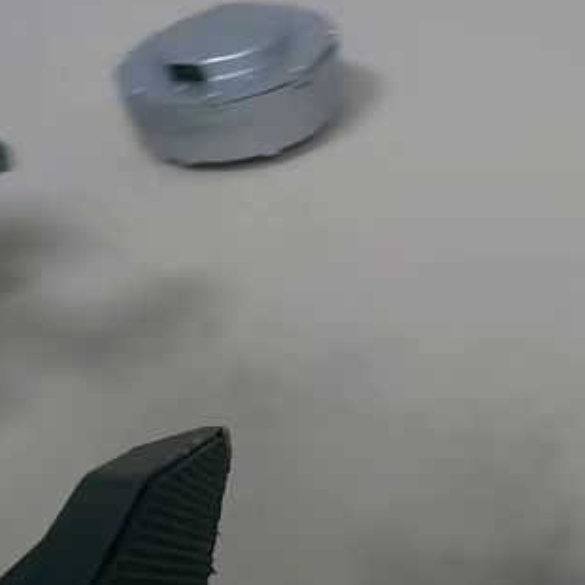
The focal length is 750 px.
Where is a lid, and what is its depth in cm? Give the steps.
Position in the image: (231, 82)
Edges: (123, 101), (341, 65)
Size in pixels = √((341 − 123)² + (101 − 65)²) = 221 px
True size ≈ 8.5 cm
Depth = focal length × true size ÷ size in pixels = 750 × 8.5 ÷ 221 = 28.8 cm
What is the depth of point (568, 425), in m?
0.180
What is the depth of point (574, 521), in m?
0.161
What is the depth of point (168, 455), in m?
0.085
